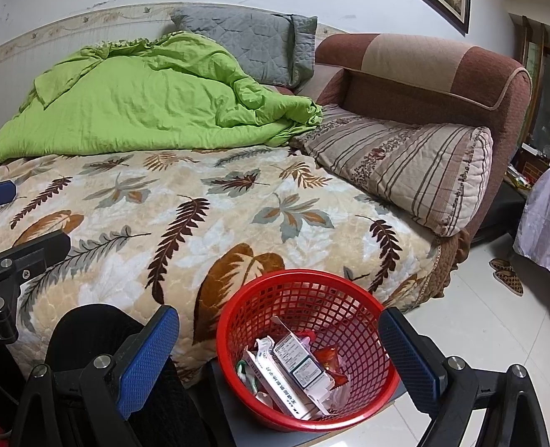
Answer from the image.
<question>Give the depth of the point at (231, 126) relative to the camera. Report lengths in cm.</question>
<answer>82.3 centimeters</answer>
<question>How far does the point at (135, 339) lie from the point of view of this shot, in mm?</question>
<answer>78 millimeters</answer>
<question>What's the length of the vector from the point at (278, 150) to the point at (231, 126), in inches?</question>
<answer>7.7 inches</answer>
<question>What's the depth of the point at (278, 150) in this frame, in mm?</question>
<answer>776 millimeters</answer>
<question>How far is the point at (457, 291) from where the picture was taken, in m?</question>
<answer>0.967 meters</answer>
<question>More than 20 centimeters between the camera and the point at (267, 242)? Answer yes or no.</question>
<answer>yes</answer>
